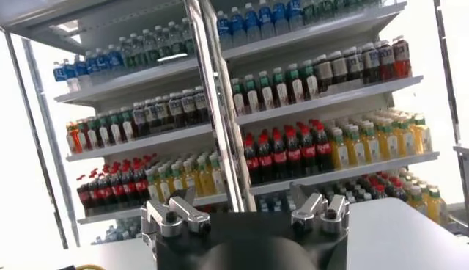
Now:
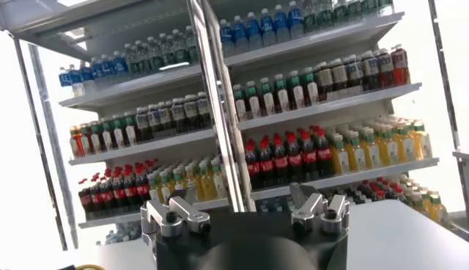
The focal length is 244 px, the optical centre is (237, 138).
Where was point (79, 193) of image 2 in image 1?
[77, 189]
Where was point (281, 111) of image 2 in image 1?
[280, 105]
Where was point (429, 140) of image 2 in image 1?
[429, 134]
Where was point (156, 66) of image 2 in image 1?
[152, 60]
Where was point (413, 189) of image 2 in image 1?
[413, 183]
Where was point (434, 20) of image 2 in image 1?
[437, 8]
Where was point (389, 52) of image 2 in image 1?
[390, 44]
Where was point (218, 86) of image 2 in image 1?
[215, 78]
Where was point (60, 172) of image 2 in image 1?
[58, 169]
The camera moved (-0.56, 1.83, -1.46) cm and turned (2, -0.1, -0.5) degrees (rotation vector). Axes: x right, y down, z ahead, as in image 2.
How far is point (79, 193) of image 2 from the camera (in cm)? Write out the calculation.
Match in image 1: (77, 189)
Lens distortion: small
Corrected for the turn = (77, 189) rotated by (-2, 0.1, 0.5) degrees = (76, 196)
Parallax in x = 76 - 79 = -3 px, too small to triangulate
Depth ≈ 134.6 cm
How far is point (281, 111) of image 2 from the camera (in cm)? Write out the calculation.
Match in image 1: (280, 105)
Lens distortion: small
Corrected for the turn = (280, 105) rotated by (-2, 0.1, 0.5) degrees = (281, 114)
Parallax in y = 114 - 111 = 3 px, too small to triangulate
Depth ≈ 121.2 cm
